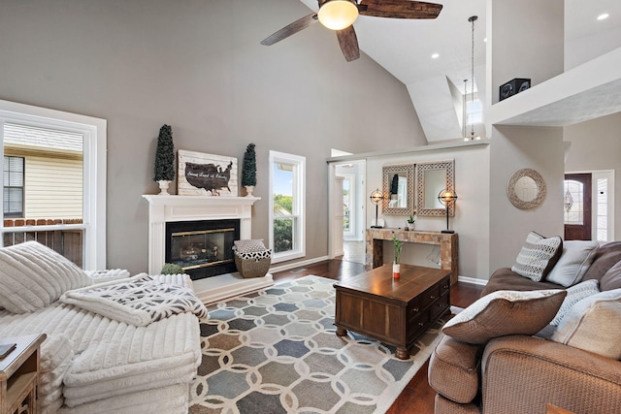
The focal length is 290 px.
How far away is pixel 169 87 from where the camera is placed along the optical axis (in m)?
3.62

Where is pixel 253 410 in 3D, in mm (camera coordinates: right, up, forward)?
(-333, -1194, 1671)

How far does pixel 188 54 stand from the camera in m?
3.80

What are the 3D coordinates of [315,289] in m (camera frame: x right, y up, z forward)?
(0.07, -1.15, 3.96)

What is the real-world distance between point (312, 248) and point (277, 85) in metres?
3.13

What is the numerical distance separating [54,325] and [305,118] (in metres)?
4.75

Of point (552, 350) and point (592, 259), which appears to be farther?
point (592, 259)

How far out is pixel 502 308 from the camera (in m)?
1.16

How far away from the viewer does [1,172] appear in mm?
2570

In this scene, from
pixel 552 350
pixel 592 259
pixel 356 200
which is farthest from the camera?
pixel 356 200

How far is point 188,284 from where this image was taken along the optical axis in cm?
274

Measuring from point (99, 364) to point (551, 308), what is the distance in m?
2.05

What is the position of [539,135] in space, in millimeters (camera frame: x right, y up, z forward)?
(3503, 1096, 4352)

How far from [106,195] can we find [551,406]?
380 cm

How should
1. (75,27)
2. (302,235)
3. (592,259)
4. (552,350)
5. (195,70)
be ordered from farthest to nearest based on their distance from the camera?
1. (302,235)
2. (195,70)
3. (75,27)
4. (592,259)
5. (552,350)

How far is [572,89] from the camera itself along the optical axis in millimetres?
3150

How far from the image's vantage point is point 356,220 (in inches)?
380

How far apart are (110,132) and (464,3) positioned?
18.8ft

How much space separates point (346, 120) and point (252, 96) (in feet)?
8.63

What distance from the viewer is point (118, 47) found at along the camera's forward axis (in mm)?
3184

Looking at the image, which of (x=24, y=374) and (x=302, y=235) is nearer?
(x=24, y=374)

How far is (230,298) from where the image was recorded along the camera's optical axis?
11.7 ft

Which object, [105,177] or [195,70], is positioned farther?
[195,70]
